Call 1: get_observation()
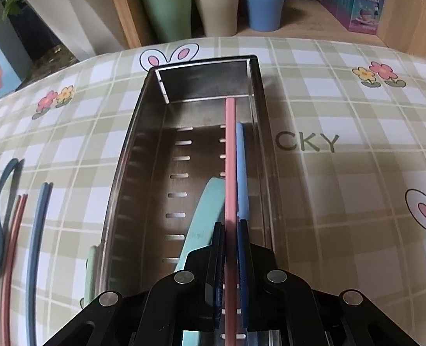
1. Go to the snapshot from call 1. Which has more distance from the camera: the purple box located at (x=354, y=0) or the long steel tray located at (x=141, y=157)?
The purple box.
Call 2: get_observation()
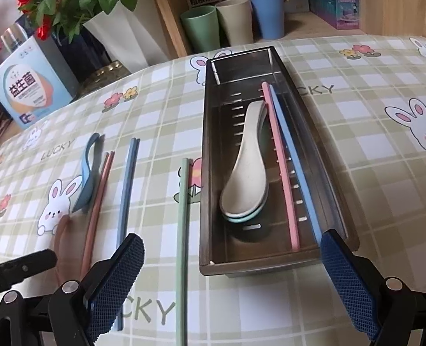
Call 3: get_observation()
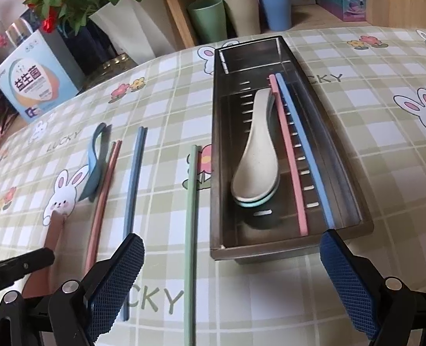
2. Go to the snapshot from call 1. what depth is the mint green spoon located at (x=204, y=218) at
5.5 inches.
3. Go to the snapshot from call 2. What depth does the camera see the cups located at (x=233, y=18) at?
15.9 inches.
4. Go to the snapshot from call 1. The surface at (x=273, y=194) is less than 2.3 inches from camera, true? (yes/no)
No.
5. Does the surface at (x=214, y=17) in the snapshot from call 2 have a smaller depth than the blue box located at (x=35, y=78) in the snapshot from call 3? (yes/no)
Yes.
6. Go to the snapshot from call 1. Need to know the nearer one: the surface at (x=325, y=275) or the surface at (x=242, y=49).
The surface at (x=325, y=275).
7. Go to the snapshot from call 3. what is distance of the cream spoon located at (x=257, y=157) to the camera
7.6 inches.
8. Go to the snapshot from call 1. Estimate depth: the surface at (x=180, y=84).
8.3 inches.
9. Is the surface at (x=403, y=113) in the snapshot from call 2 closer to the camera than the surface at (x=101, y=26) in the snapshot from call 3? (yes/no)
Yes.
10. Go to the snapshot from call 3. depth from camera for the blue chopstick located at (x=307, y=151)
7.9 inches.
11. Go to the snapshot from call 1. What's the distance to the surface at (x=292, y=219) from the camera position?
5.9 inches.
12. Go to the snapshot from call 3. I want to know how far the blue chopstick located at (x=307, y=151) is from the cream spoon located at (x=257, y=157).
1.9 inches.
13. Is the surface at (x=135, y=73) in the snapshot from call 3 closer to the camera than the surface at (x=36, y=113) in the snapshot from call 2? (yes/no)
Yes.
